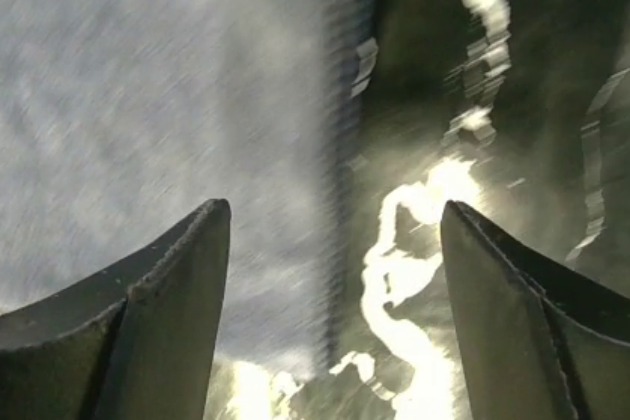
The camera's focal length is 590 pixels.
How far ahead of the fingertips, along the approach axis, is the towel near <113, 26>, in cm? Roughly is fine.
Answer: 7
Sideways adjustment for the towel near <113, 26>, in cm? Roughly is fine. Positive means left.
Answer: 7
